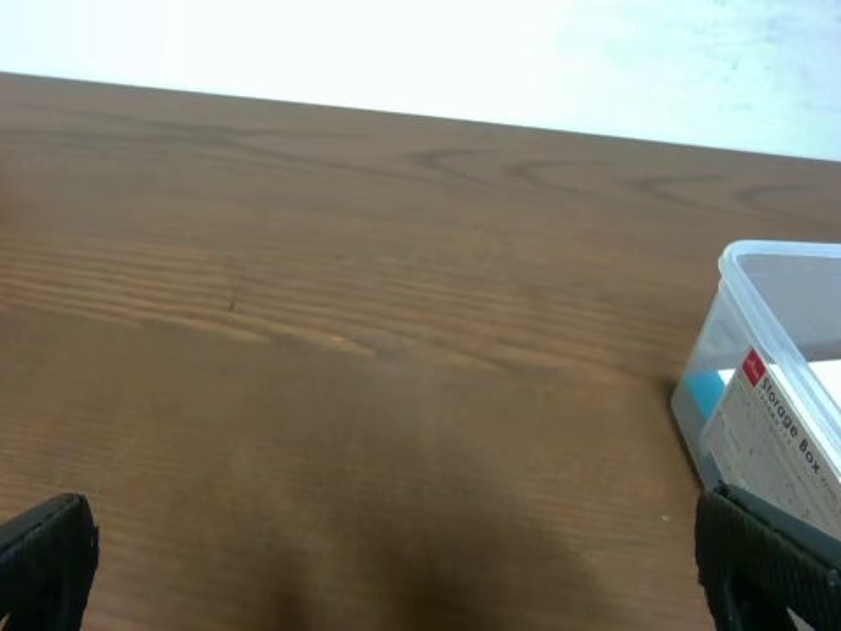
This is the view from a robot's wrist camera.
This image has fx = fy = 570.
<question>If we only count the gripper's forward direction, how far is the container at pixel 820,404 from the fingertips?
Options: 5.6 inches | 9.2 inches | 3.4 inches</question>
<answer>3.4 inches</answer>
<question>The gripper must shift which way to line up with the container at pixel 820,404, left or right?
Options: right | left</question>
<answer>right</answer>
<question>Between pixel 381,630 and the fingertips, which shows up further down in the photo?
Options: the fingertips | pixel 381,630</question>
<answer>pixel 381,630</answer>
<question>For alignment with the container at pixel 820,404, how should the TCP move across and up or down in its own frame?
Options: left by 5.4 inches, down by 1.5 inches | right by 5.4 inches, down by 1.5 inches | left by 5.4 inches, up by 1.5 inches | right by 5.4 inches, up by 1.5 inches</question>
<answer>right by 5.4 inches, down by 1.5 inches</answer>
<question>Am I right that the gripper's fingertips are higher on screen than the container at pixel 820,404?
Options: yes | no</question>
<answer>no</answer>
